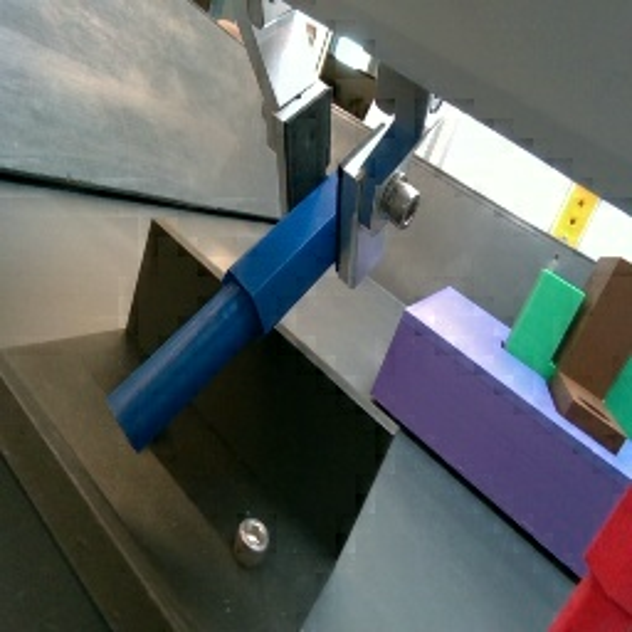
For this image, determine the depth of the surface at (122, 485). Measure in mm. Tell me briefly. In camera coordinates, the surface at (122, 485) has a depth of 116 mm.
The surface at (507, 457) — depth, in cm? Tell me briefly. The surface at (507, 457) has a depth from the camera of 22.1 cm.
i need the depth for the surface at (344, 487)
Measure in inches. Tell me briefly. Relative to the camera, the surface at (344, 487) sits at a depth of 5.2 in.
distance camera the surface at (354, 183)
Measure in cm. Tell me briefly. The distance from the camera to the surface at (354, 183) is 11.3 cm.
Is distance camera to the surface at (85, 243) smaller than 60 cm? yes
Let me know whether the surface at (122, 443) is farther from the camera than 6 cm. yes
